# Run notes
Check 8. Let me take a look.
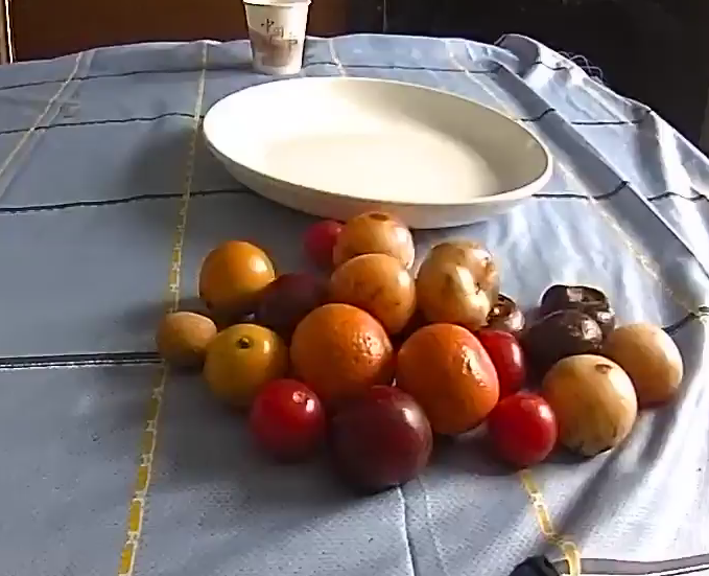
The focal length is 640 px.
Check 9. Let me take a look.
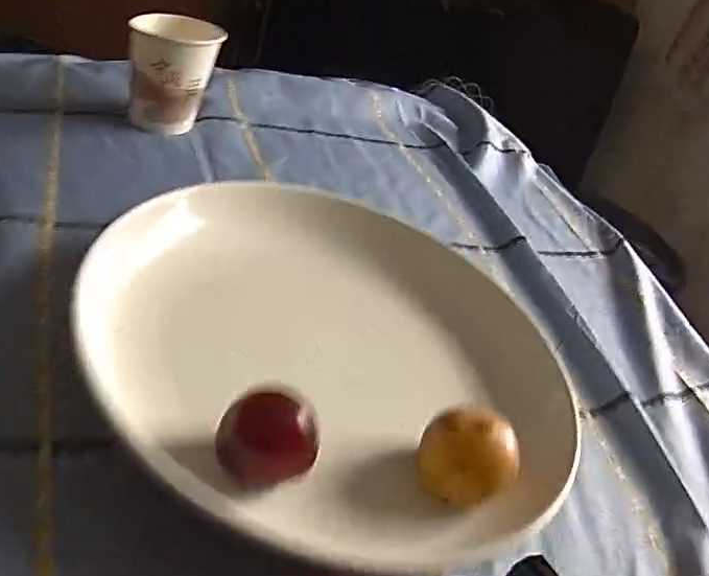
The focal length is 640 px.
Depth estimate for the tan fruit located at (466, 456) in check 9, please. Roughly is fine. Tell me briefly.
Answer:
About 26 cm.
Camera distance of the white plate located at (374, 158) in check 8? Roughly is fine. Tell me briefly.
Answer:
Close to 50 cm.
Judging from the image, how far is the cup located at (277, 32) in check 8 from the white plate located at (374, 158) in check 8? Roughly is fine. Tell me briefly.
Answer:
25 cm
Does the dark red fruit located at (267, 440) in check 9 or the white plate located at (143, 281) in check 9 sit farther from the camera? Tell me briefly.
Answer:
The white plate is more distant.
